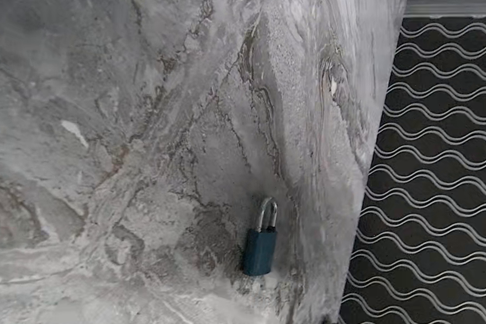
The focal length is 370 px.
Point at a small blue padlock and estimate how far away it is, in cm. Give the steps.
Location: (260, 243)
Endpoints: (255, 275), (268, 196)
Apparent size = √((268 - 255)² + (275 - 196)²) = 80 px
Real size ≈ 6.7 cm
Depth = focal length × real size / apparent size = 370 × 6.7 / 80 = 31.0 cm
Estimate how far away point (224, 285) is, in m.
0.287
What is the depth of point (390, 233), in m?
0.713
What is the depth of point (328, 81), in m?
0.415
